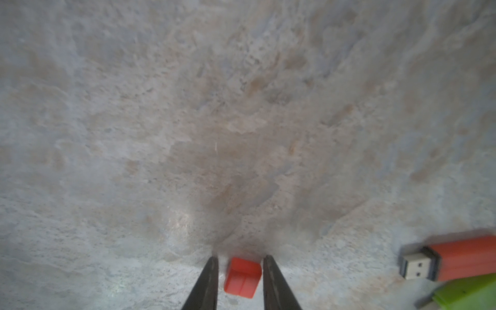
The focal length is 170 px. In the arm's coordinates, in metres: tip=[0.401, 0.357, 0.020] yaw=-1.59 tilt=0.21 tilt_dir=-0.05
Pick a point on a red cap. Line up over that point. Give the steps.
Red cap: at (242, 277)
Where the gripper would land: (241, 263)
Gap right in the picture ≈ 0.000 m
Gap up in the picture ≈ -0.002 m
Picture right, in the arm's axes = (cos(yaw), sin(yaw)) = (cos(-1.59), sin(-1.59)) = (-0.019, -1.000)
Picture up, in the arm's axes = (-sin(yaw), cos(yaw)) = (1.000, -0.019)
Move = gap right * picture right + gap up * picture up = 0.000 * (-0.019, -1.000) + (-0.002) * (1.000, -0.019) = (-0.002, 0.000) m
Goal = tip + move = (0.401, 0.357) + (-0.002, 0.000) = (0.399, 0.357) m
Length of the move = sqrt((-0.002)^2 + 0.000^2) = 0.002 m
Lined up before moving (within 0.02 m)? 0.002 < 0.02, so yes
